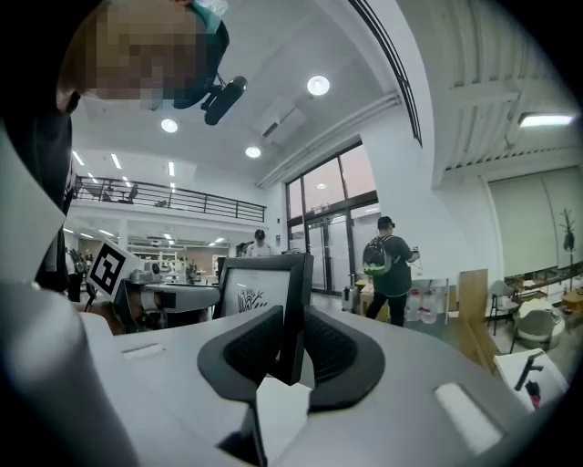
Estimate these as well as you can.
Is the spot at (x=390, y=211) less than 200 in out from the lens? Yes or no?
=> Yes.
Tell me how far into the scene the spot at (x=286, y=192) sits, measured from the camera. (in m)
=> 5.67 m.
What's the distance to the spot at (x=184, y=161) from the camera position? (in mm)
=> 4186 mm.
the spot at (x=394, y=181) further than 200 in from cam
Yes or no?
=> No.
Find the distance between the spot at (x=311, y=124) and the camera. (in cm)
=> 377 cm.
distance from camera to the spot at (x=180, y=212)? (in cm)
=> 362 cm.
